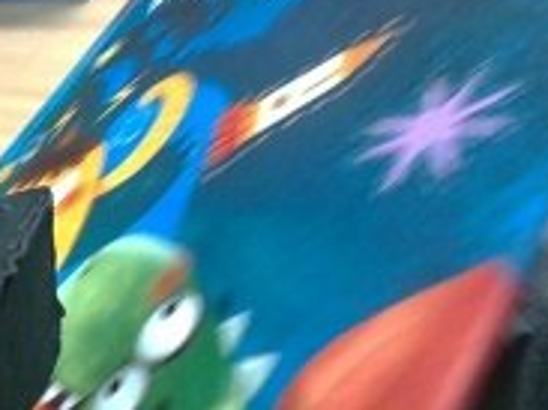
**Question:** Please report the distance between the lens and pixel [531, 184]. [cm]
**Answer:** around 8.6 centimetres

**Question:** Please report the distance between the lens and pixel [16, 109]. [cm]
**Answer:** around 27.3 centimetres

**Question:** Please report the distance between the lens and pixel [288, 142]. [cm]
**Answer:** around 12.6 centimetres

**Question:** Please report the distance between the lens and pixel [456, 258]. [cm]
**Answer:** around 8.0 centimetres

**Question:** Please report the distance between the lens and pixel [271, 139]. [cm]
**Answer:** around 13.2 centimetres

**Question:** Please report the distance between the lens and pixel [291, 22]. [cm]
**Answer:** around 16.1 centimetres

